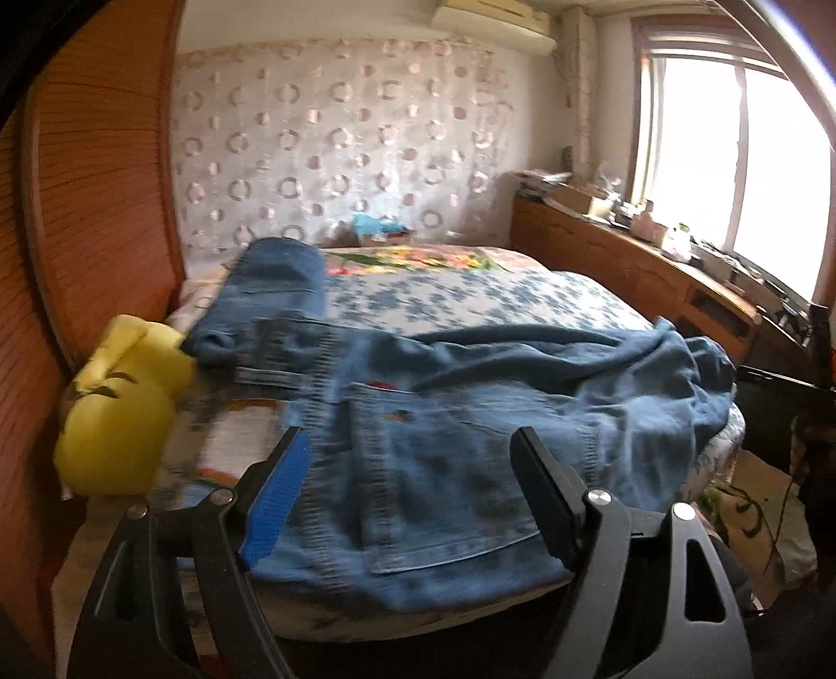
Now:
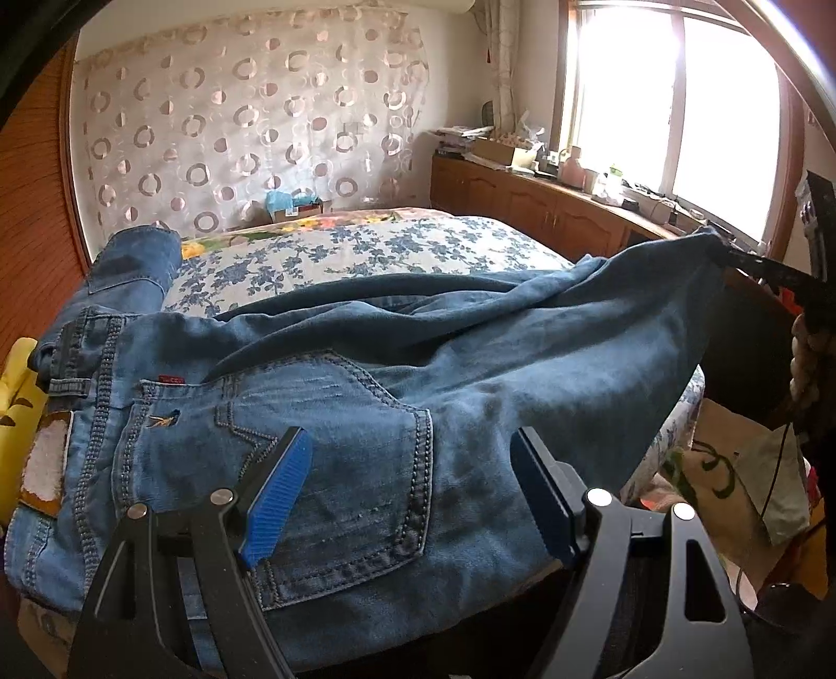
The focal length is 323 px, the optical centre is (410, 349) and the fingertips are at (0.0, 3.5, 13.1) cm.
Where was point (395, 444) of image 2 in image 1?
[576, 439]
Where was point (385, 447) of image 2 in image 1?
[571, 441]
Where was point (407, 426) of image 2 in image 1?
[583, 430]
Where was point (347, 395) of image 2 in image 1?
[538, 410]
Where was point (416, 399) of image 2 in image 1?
[574, 417]
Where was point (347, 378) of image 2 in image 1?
[533, 399]
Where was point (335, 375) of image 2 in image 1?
[526, 396]
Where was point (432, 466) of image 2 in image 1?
[597, 453]
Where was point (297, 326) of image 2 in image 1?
[493, 358]
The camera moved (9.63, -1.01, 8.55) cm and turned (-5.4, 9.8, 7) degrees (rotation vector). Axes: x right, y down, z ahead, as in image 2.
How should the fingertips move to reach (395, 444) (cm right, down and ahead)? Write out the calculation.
Same point in image 1: (576, 439)
Lens distortion: too large to triangulate
Depth ≈ 14.5 cm
Right of the camera = (x − centre x) × depth ÷ focal length = (395 − 410) × 14.5 ÷ 323 = -0.7 cm
Down from the camera = (y − centre y) × depth ÷ focal length = (444 − 349) × 14.5 ÷ 323 = 4.3 cm
From the fingertips = (right, down, depth) − fingertips = (-0.7, 4.3, 14.5) − (0.0, 3.5, 13.1) = (-0.7, 0.8, 1.4) cm
Is that point where the fingertips would close? maybe
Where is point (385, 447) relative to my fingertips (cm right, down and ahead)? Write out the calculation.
Same point in image 1: (571, 441)
Lens distortion: too large to triangulate
Depth ≈ 14.3 cm
Right of the camera ≈ -1.1 cm
Down from the camera ≈ 4.5 cm
From the fingertips = (right, down, depth) − fingertips = (-1.1, 4.5, 14.3) − (0.0, 3.5, 13.1) = (-1.1, 1.0, 1.2) cm
Is that point where the fingertips would close? maybe
